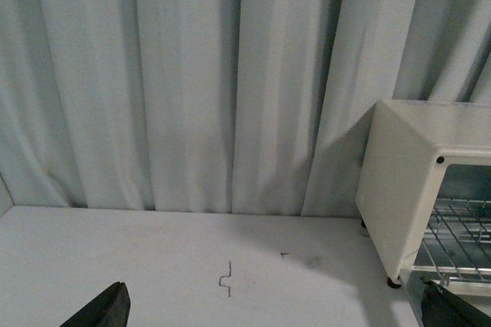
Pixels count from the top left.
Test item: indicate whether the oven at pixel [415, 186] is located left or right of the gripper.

Right.

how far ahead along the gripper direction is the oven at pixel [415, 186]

10.6 inches.

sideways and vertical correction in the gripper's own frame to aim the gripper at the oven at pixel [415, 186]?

7.3 inches right, 4.0 inches down.

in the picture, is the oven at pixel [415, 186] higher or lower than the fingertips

Higher.

